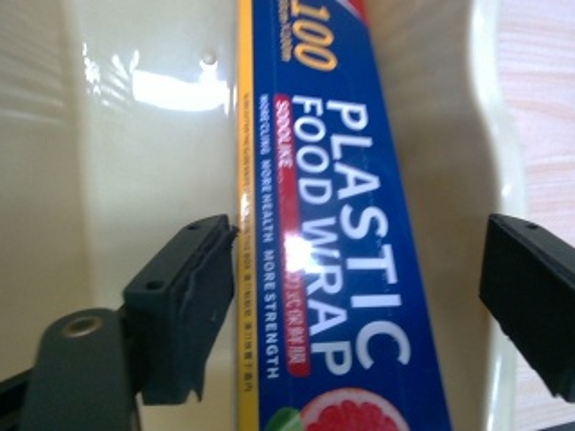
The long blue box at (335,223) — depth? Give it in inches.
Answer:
4.5 in
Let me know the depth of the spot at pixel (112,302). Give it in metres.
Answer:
0.226 m
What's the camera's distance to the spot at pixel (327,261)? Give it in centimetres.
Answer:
11.0 cm
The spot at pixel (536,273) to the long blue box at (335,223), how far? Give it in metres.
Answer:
0.055 m
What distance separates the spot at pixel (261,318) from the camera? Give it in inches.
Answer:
3.9 in
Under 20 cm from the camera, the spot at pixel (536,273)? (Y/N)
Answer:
Y
